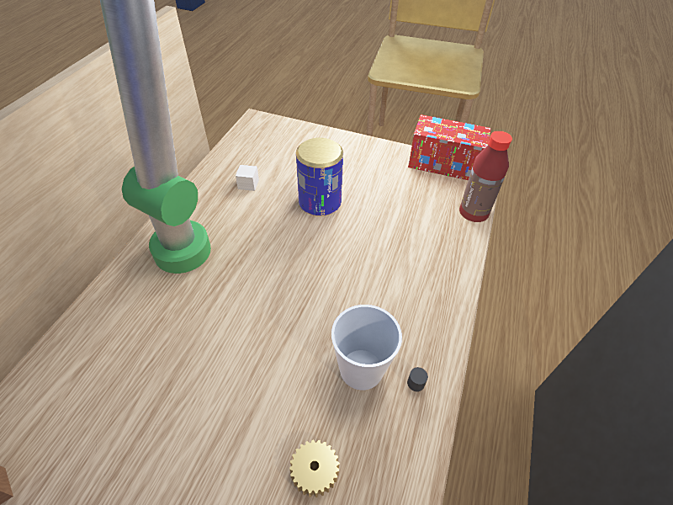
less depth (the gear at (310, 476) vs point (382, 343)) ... gear at (310, 476)
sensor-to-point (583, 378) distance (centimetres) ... 105.2
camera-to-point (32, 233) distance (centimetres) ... 68.2
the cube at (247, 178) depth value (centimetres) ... 75.3
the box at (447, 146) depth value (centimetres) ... 76.7
